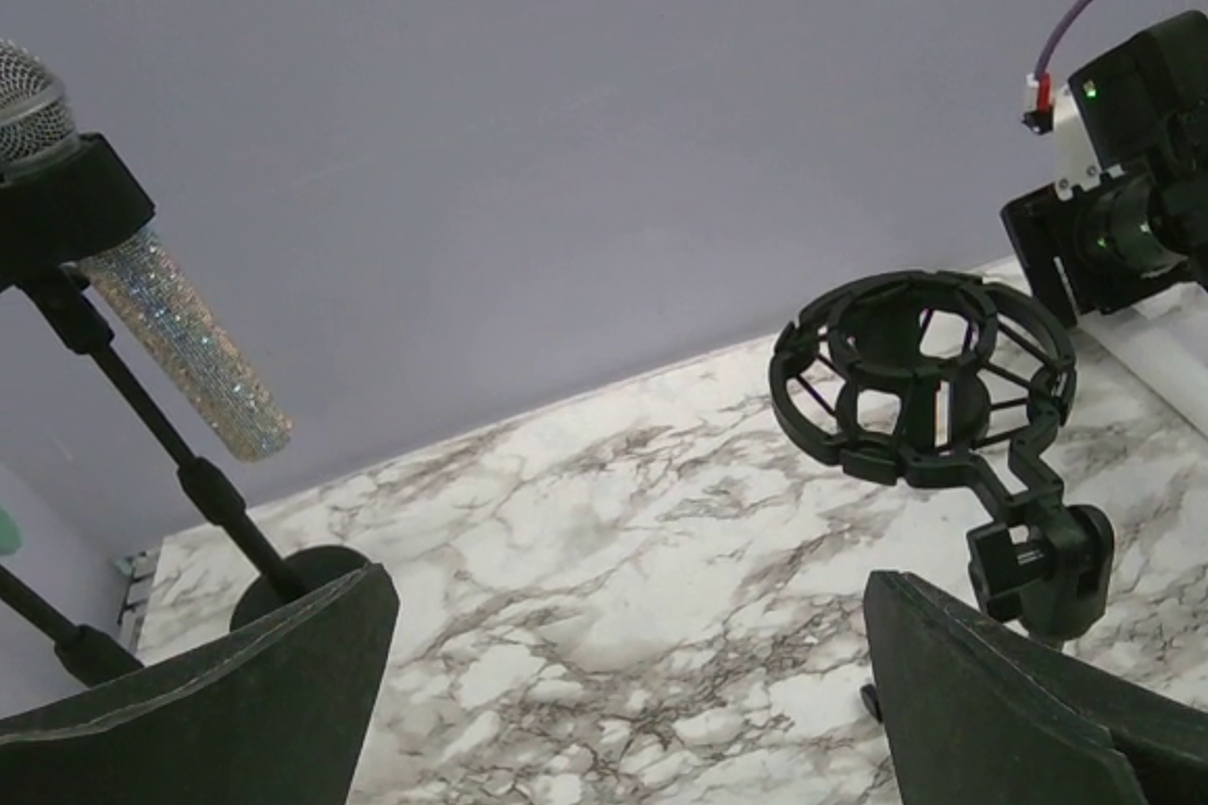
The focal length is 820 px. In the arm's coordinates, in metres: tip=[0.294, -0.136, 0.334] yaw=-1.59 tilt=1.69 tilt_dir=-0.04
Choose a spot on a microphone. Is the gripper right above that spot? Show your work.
Microphone: pixel (136, 274)
Where the gripper would land: below the picture
Offset right in the picture ≈ -0.271 m
Offset up in the picture ≈ 0.273 m
Picture right, in the arm's axes = (cos(yaw), sin(yaw)) = (cos(-1.59), sin(-1.59)) = (-0.019, -1.000)
Picture up, in the arm's axes = (-sin(yaw), cos(yaw)) = (1.000, -0.019)
Move = offset right × picture right + offset up × picture up = -0.271 × (-0.019, -1.000) + 0.273 × (1.000, -0.019) = (0.278, 0.266) m
Goal = tip + move = (0.294, -0.136) + (0.278, 0.266) = (0.572, 0.130) m
Length of the move = √(0.278² + 0.266²) = 0.385 m
Lined up (within 0.02 m)? 0.385 ≥ 0.02, so no
